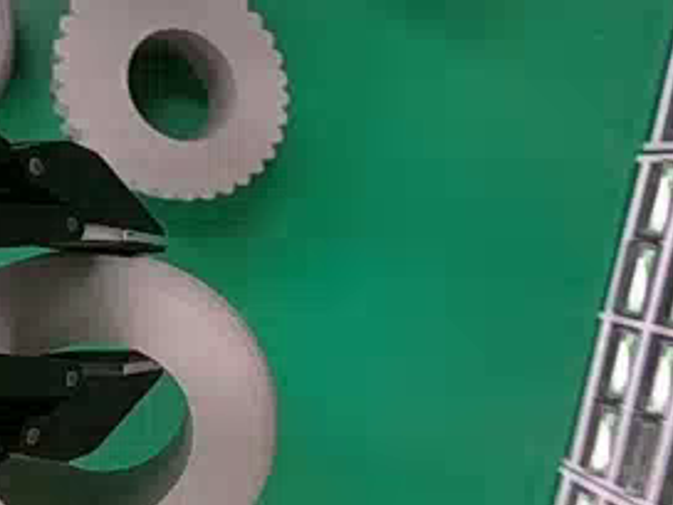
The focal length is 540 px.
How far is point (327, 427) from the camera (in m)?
0.39
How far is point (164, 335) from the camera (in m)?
0.15
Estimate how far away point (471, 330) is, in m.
0.45
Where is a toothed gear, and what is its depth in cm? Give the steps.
Location: (181, 169)
Edge pixels: (55, 100), (288, 100)
Size in pixels = 288 - 55 = 233 px
True size ≈ 10.5 cm
Distance = focal length * true size / size in pixels = 540 * 10.5 / 233 = 24.3 cm
